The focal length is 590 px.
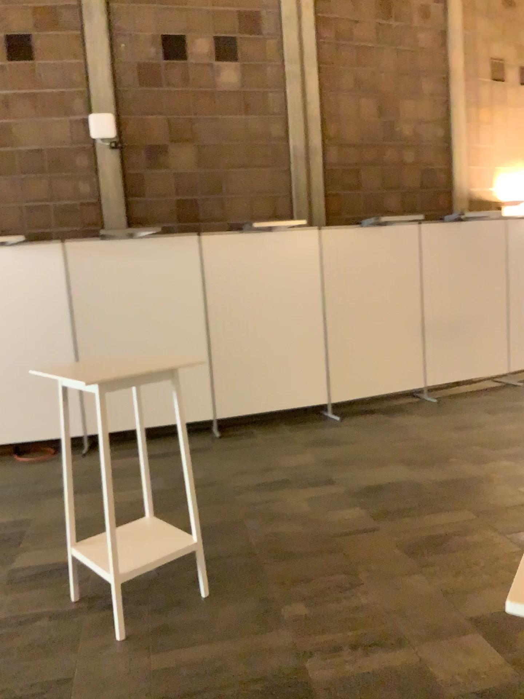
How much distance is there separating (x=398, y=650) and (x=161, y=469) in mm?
2679

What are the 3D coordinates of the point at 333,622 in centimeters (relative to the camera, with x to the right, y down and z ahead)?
(32, 124, 260)

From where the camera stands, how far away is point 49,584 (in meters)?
3.06

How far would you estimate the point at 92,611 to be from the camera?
2781 mm

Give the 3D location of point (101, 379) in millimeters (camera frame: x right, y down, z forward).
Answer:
(-723, 171, 2656)

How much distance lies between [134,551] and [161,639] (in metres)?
0.44

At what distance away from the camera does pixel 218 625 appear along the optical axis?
2.63m

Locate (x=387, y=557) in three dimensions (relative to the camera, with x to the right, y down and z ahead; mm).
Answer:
(673, 1143, 3117)

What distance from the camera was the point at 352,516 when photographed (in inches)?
144

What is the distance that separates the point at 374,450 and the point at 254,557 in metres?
1.96

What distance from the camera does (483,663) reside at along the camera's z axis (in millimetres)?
2275

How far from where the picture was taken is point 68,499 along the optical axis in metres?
2.84

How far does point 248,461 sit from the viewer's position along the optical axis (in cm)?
484

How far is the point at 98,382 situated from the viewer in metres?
2.65

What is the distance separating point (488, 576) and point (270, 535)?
3.99ft

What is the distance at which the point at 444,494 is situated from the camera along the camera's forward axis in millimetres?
3889
